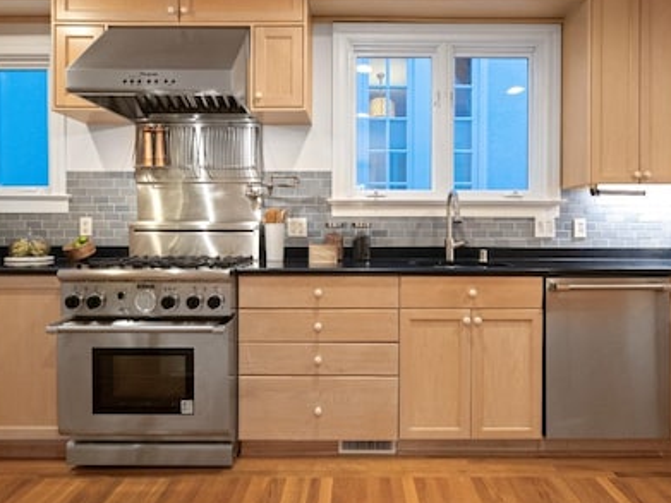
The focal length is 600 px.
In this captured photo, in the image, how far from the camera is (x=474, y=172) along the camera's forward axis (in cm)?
347

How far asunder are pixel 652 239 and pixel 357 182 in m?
1.74

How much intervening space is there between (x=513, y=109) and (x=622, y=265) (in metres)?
1.08

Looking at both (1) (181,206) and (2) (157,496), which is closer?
(2) (157,496)

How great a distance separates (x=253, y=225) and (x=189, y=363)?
35.5 inches

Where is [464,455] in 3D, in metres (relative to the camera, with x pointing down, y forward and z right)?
(0.99, 2.91, 0.63)

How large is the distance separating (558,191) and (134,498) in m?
2.67

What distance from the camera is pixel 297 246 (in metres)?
3.47

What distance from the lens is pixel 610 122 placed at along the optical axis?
3048mm

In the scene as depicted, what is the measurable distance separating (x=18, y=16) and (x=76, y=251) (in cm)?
142

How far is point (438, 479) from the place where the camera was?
8.72 feet

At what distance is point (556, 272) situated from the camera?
278cm

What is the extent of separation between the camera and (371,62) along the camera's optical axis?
11.3ft

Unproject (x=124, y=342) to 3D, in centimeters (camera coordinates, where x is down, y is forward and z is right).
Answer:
(42, 280, -97)

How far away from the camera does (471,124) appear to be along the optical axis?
3.47 meters

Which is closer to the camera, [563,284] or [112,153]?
[563,284]

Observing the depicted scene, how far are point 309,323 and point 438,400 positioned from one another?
0.72 metres

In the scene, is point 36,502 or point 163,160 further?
point 163,160

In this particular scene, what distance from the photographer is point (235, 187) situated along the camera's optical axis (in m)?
3.41

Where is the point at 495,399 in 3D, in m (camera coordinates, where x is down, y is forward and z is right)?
(0.71, 2.85, 0.77)

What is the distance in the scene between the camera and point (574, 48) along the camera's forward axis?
10.5 ft
